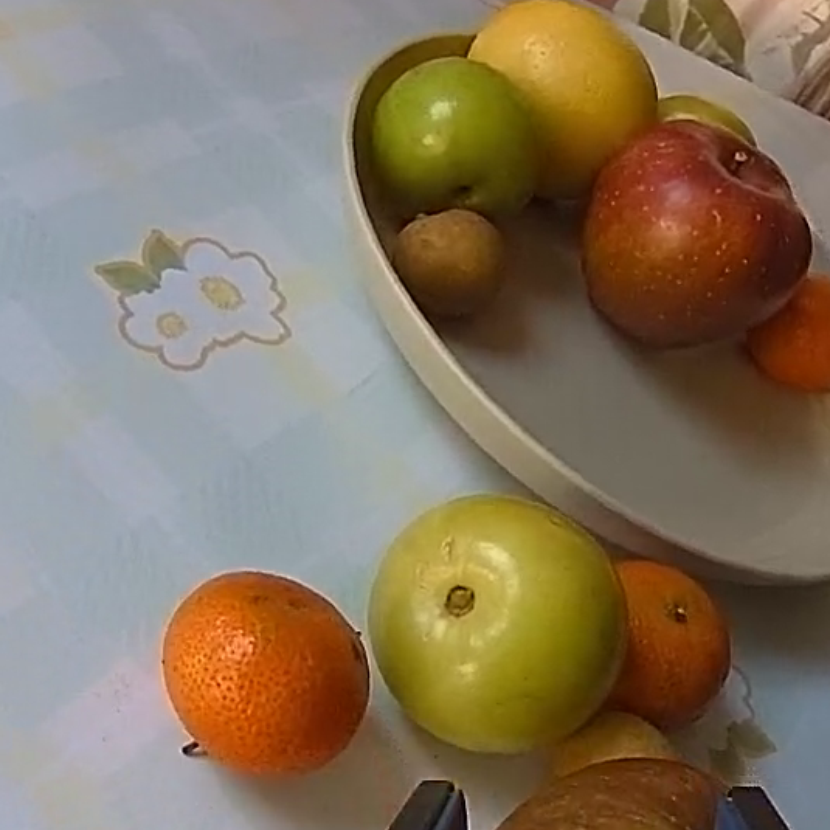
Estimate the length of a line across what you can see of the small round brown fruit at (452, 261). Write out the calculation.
Actual size ≈ 2.6 cm
Opposite edges: (430, 215), (477, 311)
Size in pixels = √((477 - 430)² + (311 - 215)²) = 107 px
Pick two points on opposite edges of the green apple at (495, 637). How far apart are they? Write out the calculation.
Actual size ≈ 4.6 cm
Opposite edges: (495, 495), (495, 751)
Size in pixels = 751 - 495 = 256 px
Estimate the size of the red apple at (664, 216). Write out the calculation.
Actual size ≈ 5.8 cm
Opposite edges: (608, 160), (765, 317)
Size in pixels = √((765 - 608)² + (317 - 160)²) = 222 px
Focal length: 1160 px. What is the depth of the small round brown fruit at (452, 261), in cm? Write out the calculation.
Depth = focal length × actual size / size in pixels = 1160 × 2.6 / 107 = 28.2 cm
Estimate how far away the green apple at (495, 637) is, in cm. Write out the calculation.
Depth = focal length × actual size / size in pixels = 1160 × 4.6 / 256 = 20.8 cm
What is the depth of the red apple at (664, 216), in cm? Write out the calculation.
Depth = focal length × actual size / size in pixels = 1160 × 5.8 / 222 = 30.3 cm
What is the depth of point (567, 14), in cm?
30.8
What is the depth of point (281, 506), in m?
0.230
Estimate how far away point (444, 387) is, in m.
0.249
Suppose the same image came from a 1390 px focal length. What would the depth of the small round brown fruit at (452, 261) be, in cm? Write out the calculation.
Depth = focal length × actual size / size in pixels = 1390 × 2.6 / 107 = 33.8 cm
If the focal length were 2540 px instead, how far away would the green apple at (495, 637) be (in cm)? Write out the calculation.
Depth = focal length × actual size / size in pixels = 2540 × 4.6 / 256 = 45.6 cm
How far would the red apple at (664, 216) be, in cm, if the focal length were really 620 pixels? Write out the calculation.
Depth = focal length × actual size / size in pixels = 620 × 5.8 / 222 = 16.2 cm
